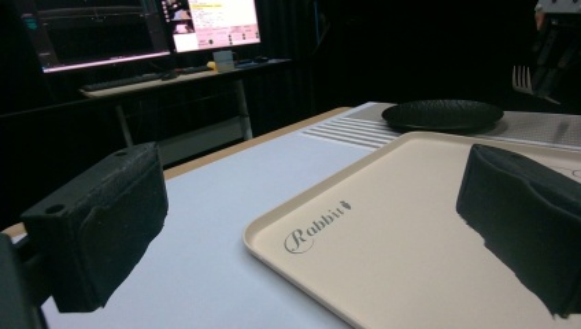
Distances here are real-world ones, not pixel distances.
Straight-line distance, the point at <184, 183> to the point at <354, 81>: 730 mm.
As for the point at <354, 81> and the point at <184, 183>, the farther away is the point at <354, 81>.
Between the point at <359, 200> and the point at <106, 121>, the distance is 1627 mm.
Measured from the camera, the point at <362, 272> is 246 mm away.
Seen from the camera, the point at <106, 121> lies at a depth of 1559 mm.
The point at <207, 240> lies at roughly 316 mm from the camera.
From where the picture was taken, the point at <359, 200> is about 350 mm away.
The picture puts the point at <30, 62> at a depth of 1304 mm.
